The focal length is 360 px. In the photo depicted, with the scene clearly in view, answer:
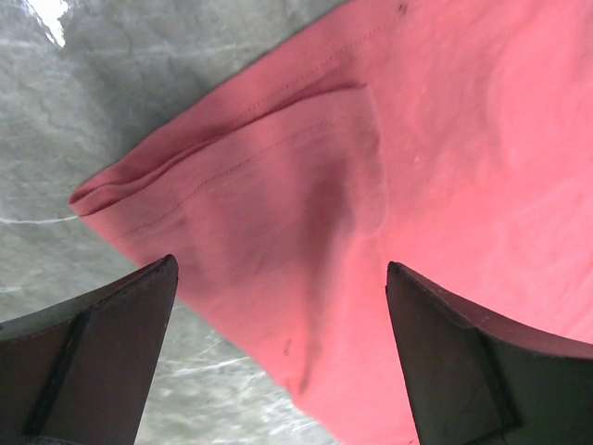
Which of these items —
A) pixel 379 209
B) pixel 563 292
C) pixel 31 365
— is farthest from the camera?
pixel 563 292

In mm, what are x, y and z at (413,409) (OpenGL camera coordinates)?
(38, -59, -114)

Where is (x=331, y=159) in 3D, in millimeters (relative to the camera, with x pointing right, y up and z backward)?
(17, 31, -172)

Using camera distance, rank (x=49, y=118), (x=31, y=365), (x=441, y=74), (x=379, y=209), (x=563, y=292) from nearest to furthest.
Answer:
(x=31, y=365) → (x=49, y=118) → (x=441, y=74) → (x=379, y=209) → (x=563, y=292)

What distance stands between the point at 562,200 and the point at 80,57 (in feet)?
0.93

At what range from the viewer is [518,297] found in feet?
0.99

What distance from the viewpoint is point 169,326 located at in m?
0.21

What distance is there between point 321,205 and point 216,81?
7.9 cm

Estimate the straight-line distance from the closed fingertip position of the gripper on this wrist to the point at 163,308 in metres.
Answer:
0.05

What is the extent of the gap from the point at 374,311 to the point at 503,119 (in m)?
0.14

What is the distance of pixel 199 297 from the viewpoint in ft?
0.67

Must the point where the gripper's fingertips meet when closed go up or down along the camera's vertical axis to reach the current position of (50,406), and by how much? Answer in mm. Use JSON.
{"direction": "down", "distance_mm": 20}

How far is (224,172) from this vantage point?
0.526 ft

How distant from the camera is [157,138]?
5.65 inches

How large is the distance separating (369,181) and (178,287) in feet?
0.38

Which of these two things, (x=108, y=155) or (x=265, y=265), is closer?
(x=108, y=155)

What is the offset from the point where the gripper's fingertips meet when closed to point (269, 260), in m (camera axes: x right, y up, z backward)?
(-0.008, -0.002, -0.052)

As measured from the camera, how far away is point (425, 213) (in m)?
0.21

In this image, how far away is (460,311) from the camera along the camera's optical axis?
91mm

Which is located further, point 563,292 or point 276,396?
point 563,292

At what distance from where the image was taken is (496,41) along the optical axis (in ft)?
0.52

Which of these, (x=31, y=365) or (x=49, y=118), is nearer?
(x=31, y=365)

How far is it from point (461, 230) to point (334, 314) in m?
0.10

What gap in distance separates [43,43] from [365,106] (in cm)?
12.2

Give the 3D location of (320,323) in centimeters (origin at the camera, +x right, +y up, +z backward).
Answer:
(1.7, -6.7, -24.8)

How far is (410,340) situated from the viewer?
11.8 centimetres

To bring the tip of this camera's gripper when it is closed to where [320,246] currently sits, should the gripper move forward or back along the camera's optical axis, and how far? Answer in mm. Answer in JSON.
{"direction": "forward", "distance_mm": 55}
